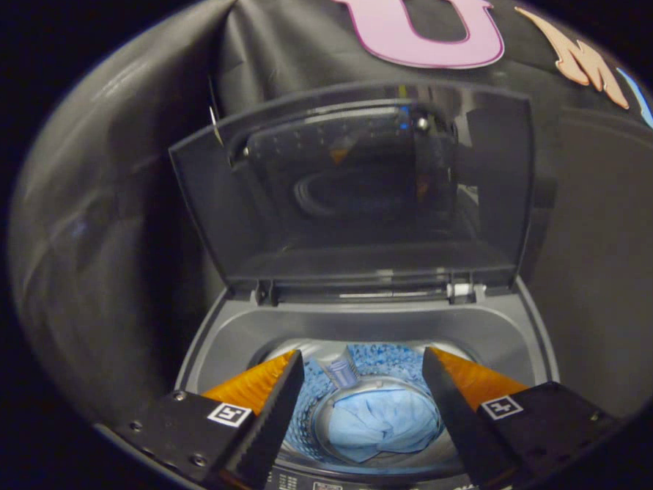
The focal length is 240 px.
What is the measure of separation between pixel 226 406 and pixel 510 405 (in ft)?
0.364

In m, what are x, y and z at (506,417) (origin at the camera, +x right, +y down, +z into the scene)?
(0.058, 0.067, 0.042)

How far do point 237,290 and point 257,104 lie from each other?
34.7 centimetres

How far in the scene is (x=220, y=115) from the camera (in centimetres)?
35.8

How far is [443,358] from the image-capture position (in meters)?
0.111

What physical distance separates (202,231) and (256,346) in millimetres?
177

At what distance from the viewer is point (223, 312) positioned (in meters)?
0.279

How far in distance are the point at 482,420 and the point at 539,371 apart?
0.143 meters

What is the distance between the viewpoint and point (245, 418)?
0.062 m

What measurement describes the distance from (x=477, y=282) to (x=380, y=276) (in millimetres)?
104

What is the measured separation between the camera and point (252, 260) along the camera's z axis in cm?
27.0

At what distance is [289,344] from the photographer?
0.289 metres

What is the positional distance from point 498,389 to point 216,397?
5.08 inches

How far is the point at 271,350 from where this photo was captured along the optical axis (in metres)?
0.290

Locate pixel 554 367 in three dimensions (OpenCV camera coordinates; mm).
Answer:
(181, 115, 101)

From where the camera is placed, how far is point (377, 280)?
0.243 m

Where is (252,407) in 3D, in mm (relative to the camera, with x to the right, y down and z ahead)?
(-36, 77, 77)

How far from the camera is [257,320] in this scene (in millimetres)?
269
